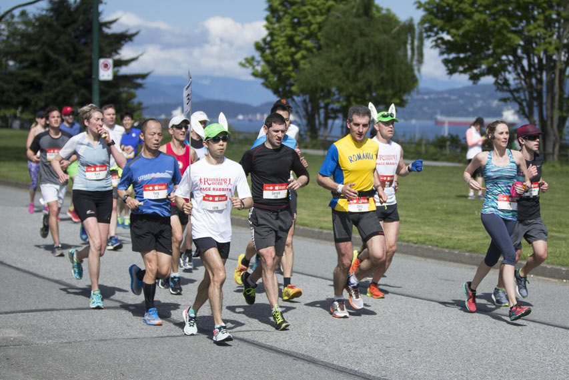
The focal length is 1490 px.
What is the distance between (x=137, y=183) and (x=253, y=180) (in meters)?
1.18

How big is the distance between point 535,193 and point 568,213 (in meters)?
16.2

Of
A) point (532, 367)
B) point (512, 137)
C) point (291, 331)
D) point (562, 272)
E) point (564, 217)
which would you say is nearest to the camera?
point (532, 367)

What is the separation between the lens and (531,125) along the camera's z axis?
51.1 feet

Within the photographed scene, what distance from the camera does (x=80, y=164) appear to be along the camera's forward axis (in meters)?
16.9

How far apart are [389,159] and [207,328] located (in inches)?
158

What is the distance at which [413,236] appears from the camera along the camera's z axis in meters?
24.3

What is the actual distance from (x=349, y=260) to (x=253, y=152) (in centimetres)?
140

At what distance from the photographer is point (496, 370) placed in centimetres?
1087

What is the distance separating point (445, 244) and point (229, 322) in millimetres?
9072

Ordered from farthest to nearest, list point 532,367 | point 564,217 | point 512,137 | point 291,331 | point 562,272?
1. point 512,137
2. point 564,217
3. point 562,272
4. point 291,331
5. point 532,367

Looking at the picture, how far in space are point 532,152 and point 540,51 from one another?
48309 millimetres

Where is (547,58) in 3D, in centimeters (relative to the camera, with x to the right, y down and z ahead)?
(1175, -588, 6681)

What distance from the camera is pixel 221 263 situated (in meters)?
12.6

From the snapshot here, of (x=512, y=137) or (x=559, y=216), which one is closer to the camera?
(x=559, y=216)

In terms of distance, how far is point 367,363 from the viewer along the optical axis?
1116cm

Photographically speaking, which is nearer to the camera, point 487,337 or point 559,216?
point 487,337

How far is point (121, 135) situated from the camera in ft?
85.1

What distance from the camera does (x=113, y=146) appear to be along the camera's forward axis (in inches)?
637

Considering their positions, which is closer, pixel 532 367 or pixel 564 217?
pixel 532 367

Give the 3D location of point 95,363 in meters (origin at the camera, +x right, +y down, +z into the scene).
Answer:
(-1.37, 1.26, 10.87)

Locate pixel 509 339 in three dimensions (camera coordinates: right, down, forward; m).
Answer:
(1.93, 1.28, 12.80)

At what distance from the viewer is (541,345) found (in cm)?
1238
